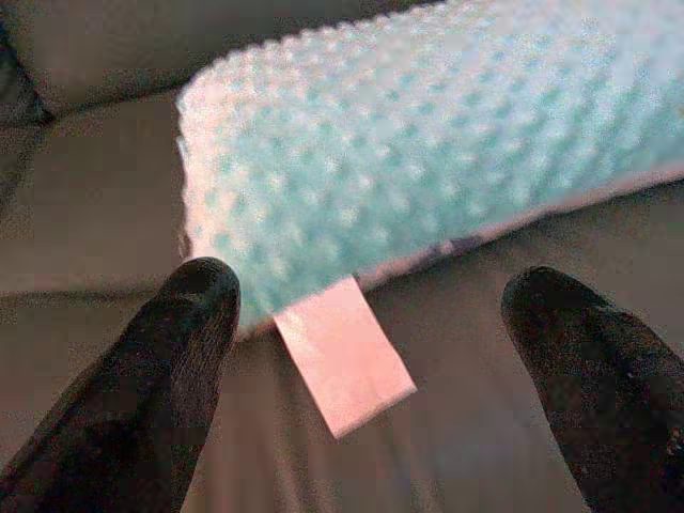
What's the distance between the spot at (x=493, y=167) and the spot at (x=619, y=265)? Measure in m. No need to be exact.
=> 0.10 m
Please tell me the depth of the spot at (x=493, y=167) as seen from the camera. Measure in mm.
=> 229 mm
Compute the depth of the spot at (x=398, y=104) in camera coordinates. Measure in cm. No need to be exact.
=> 23 cm
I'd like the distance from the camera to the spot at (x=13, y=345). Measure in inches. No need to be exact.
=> 11 in
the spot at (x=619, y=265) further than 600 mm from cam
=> no
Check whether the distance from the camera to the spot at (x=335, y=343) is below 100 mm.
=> no
